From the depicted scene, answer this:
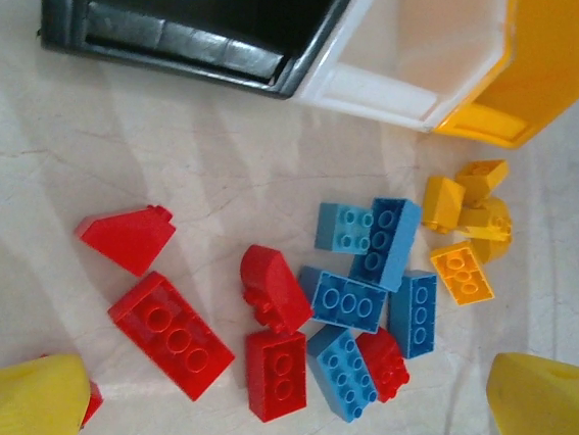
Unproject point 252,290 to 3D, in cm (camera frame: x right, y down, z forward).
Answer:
(-2.2, 4.3, 23.7)

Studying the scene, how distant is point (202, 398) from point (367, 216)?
155 mm

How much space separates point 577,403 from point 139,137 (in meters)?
0.203

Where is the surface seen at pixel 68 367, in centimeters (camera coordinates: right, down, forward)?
(-4.8, 3.2, 8.5)

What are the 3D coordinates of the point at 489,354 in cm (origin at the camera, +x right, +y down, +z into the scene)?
(20.6, 14.1, 40.9)

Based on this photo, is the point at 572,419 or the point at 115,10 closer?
the point at 572,419

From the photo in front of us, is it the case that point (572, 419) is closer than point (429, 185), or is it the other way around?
point (572, 419)

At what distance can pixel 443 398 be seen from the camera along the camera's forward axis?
1.216ft

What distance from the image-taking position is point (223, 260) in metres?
0.238

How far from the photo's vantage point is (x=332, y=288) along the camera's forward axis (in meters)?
0.258

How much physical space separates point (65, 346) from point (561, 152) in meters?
0.528

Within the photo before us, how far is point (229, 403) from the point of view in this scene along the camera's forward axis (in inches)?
9.69

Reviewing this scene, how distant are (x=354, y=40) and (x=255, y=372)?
0.230 m

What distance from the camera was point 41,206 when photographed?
18.5 cm

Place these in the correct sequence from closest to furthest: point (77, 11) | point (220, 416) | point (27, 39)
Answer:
point (77, 11) < point (27, 39) < point (220, 416)

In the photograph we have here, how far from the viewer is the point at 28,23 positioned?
0.585 ft

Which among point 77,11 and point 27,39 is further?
point 27,39

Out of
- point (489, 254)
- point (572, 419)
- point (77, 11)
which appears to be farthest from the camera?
point (489, 254)

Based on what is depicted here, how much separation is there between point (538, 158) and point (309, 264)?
12.74 inches

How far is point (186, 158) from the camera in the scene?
222 mm

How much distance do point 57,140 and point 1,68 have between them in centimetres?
3.6

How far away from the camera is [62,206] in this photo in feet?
0.623

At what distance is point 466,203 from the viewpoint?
36.0 centimetres
